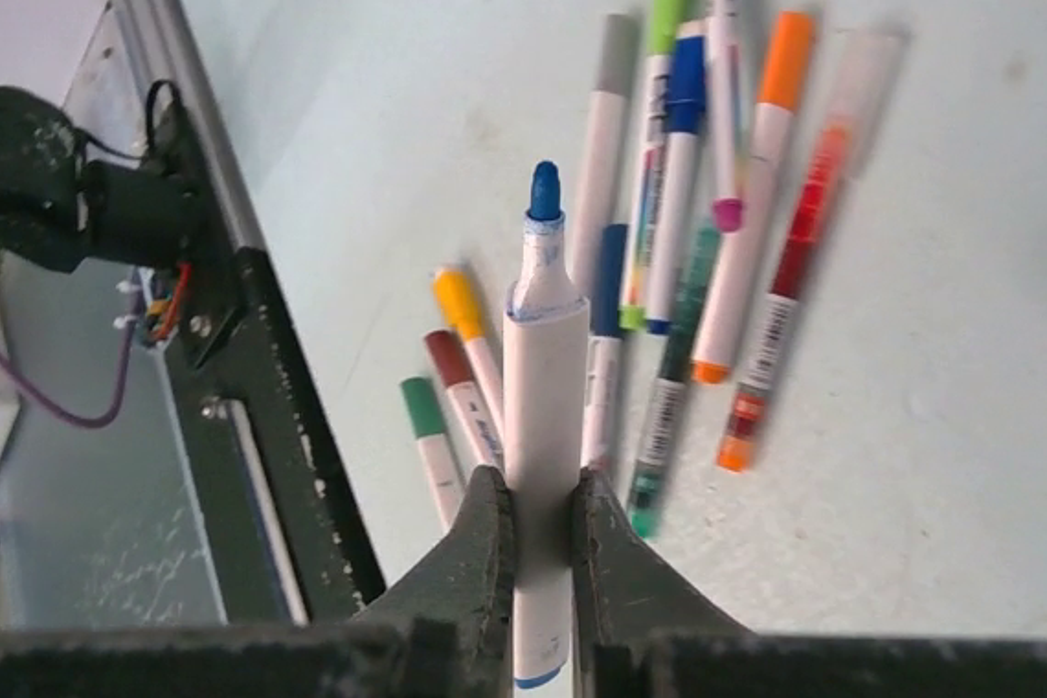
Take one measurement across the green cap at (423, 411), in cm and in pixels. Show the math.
Real size ≈ 2.9 cm
Edges: (413, 377), (431, 435)
Apparent size = √((431 − 413)² + (435 − 377)²) = 61 px
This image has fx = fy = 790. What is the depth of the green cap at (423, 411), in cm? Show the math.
Distance from the camera = focal length × real size ÷ apparent size = 790 × 2.9 ÷ 61 = 37.6 cm
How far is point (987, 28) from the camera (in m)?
0.222
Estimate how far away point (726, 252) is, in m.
0.260
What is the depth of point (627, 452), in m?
0.293
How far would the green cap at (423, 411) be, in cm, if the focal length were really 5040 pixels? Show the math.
Distance from the camera = focal length × real size ÷ apparent size = 5040 × 2.9 ÷ 61 = 239.6 cm
